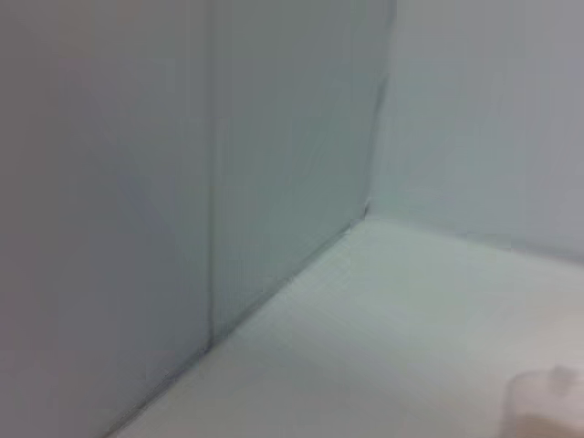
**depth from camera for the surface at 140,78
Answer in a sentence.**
The surface at 140,78 has a depth from the camera of 378 mm.

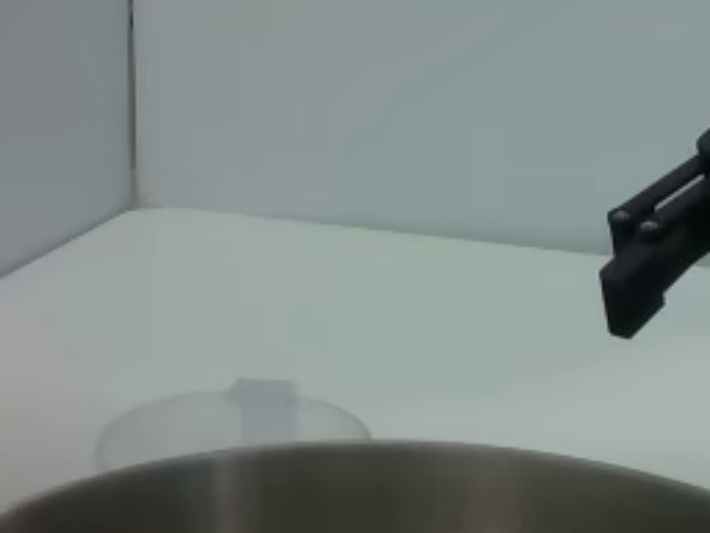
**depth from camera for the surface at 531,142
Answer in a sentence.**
The surface at 531,142 has a depth from the camera of 856 mm.

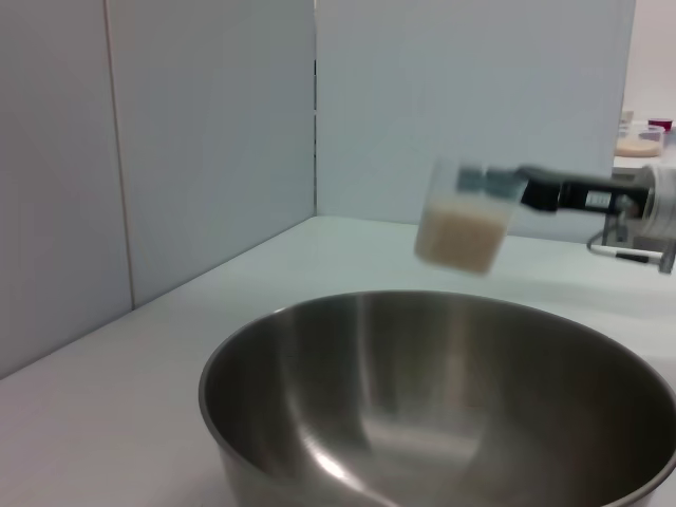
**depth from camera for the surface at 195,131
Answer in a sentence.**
The surface at 195,131 has a depth from the camera of 658 mm.

